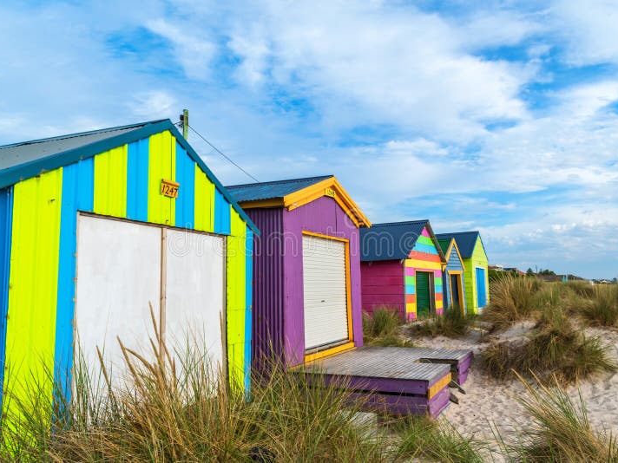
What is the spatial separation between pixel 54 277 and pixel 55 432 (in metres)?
1.62

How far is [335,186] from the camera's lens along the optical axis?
10128mm

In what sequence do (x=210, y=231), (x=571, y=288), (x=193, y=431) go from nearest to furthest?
(x=193, y=431) < (x=210, y=231) < (x=571, y=288)

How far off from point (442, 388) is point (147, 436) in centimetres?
573

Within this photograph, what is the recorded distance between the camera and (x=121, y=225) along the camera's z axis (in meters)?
5.25

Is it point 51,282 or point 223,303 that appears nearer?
point 51,282

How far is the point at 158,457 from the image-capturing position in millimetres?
2843

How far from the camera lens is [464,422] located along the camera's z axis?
23.8 feet

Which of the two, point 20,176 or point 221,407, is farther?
point 20,176

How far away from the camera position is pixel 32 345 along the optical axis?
4139 millimetres

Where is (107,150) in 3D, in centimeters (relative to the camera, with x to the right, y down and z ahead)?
(-206, -83, 503)

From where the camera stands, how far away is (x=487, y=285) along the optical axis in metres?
25.7

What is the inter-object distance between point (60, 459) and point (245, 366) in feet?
14.7

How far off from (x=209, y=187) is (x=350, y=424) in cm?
380

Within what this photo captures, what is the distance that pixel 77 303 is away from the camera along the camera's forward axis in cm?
467

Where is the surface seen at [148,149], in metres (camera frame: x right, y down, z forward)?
(-1.82, -0.93, 5.60)

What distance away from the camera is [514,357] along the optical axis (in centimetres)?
911

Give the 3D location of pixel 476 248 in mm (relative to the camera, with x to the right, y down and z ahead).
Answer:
(7920, 799, 23566)

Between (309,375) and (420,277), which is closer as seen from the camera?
(309,375)

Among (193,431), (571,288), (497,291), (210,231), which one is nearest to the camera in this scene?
(193,431)

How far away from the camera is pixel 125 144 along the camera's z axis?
527 cm

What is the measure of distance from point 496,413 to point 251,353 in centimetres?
388

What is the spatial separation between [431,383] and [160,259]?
13.6 feet
